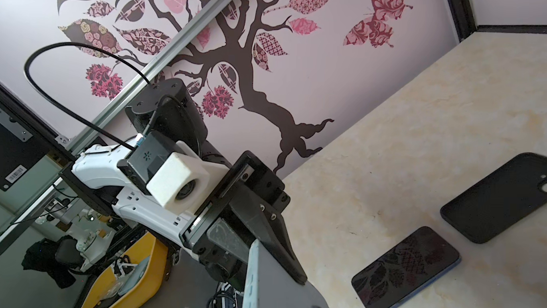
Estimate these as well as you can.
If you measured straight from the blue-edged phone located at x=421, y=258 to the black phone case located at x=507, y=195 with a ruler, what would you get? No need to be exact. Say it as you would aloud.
Six inches
